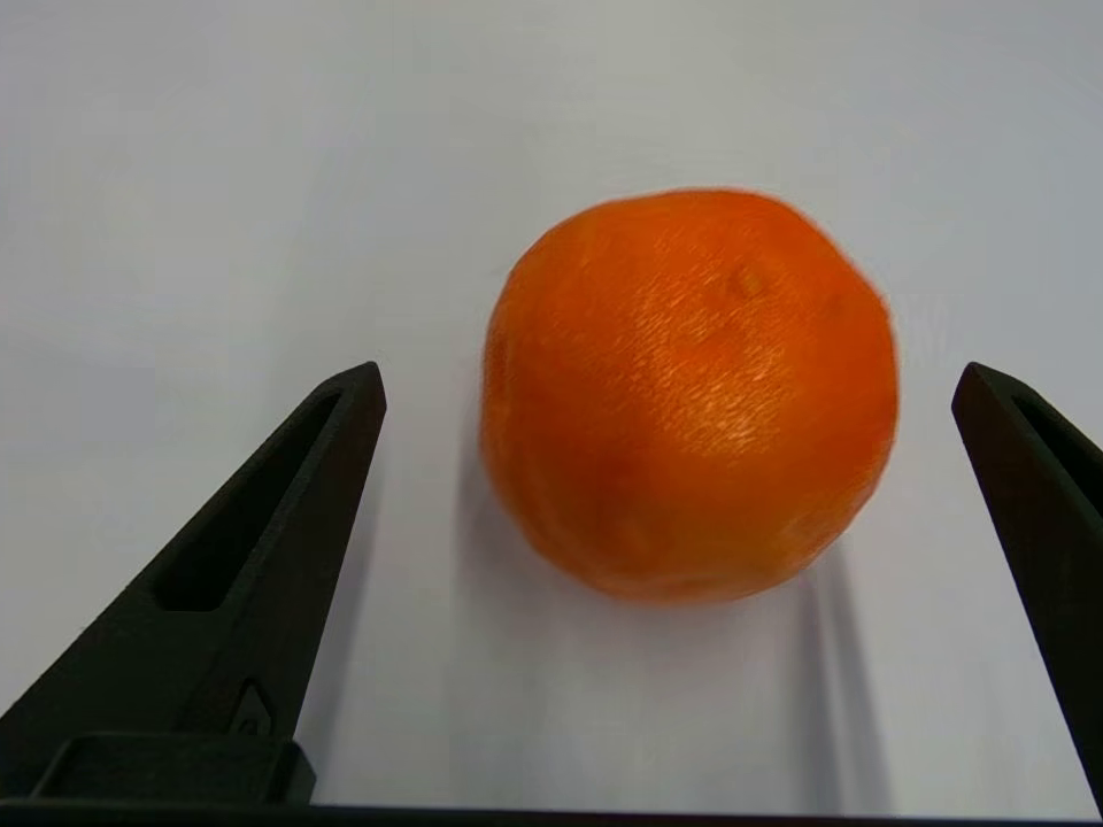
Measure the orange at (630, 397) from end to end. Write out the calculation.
Real size ~ 6.9 cm
Edge pixels: (481, 403), (896, 389)
Size in the image = sqrt((896 - 481)**2 + (403 - 389)**2) = 415 px
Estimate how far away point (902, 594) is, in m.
0.169
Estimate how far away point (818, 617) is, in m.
0.164
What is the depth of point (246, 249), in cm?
20.0
